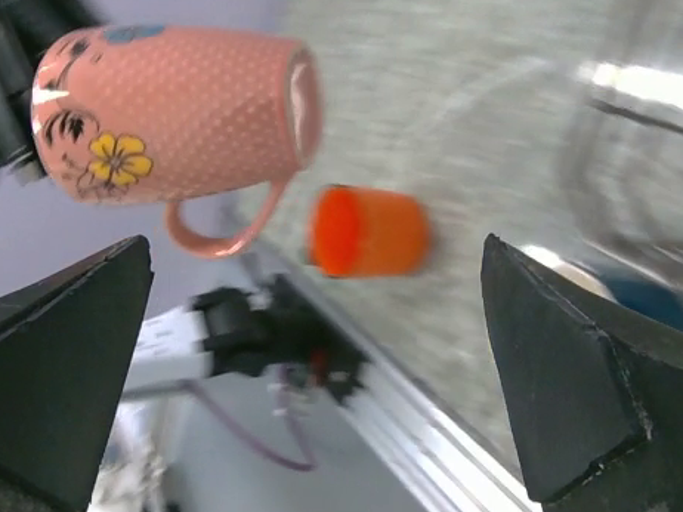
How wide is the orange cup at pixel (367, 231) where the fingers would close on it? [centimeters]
8.0cm or so.
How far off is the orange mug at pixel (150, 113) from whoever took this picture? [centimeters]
About 22.8cm from the camera.
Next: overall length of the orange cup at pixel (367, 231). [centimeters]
I'd say 11.7cm.
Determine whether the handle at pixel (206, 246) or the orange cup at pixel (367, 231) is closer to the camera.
The handle is the nearer one.
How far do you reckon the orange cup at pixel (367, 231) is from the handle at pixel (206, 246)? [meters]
Around 0.250m.
